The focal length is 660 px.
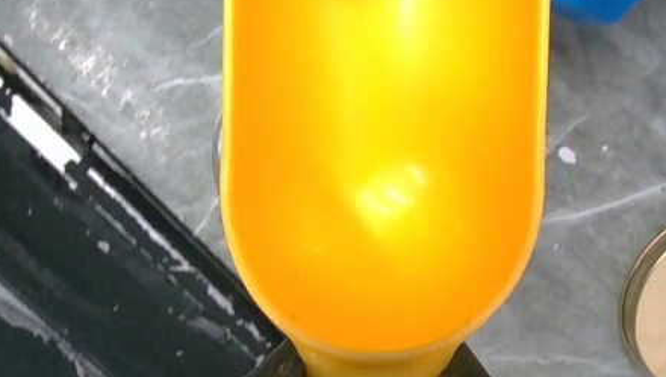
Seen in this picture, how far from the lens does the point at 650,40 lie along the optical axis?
24.8cm

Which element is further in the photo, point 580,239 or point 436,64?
point 580,239

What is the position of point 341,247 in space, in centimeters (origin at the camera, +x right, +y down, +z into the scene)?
(0.2, 1.1, 12.5)

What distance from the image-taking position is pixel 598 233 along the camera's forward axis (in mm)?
264

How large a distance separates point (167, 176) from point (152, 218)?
0.019 m

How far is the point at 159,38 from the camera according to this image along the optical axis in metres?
0.257

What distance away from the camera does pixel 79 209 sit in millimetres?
270

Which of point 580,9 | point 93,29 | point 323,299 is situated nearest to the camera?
point 323,299

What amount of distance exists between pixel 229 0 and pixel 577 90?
6.71 inches

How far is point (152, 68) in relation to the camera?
0.851ft

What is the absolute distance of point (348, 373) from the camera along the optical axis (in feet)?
0.357

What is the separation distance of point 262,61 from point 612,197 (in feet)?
0.608

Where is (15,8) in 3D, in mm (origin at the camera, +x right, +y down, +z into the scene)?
(-114, -64, 257)

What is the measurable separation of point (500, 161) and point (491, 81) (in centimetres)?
1.6

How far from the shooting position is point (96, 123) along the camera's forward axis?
264 mm

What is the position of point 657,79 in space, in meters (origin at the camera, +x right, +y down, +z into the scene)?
(0.128, -0.043, 0.251)

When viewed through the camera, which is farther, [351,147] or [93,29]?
[93,29]

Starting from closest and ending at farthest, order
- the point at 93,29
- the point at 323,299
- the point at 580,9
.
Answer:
the point at 323,299 → the point at 580,9 → the point at 93,29

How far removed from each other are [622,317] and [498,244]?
0.611 ft

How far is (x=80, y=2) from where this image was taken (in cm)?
25.6

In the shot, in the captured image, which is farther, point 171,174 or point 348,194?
point 171,174

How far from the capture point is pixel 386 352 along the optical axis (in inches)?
4.20

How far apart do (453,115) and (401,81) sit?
1.3 centimetres
